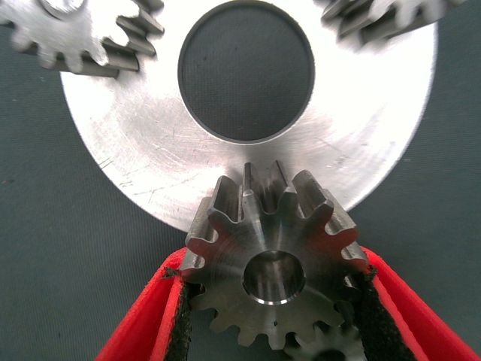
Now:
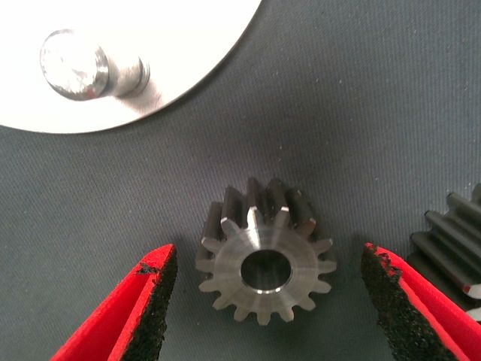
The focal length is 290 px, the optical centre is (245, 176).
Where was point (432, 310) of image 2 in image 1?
on the gripper
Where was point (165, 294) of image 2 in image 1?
on the gripper
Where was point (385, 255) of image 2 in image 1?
on the gripper
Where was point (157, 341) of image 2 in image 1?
on the gripper
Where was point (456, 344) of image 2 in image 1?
on the gripper
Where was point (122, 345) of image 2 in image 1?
on the gripper
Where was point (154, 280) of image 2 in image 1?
on the gripper
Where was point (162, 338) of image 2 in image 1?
on the gripper
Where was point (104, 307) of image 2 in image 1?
on the gripper
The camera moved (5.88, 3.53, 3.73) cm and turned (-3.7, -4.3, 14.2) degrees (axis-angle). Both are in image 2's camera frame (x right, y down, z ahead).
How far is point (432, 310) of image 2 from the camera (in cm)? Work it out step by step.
Match in image 1: it moves with the camera, so can't triangulate
Estimated depth ≈ 6.6 cm
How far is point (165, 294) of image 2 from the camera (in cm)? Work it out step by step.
Match in image 1: it moves with the camera, so can't triangulate
Estimated depth ≈ 7.9 cm
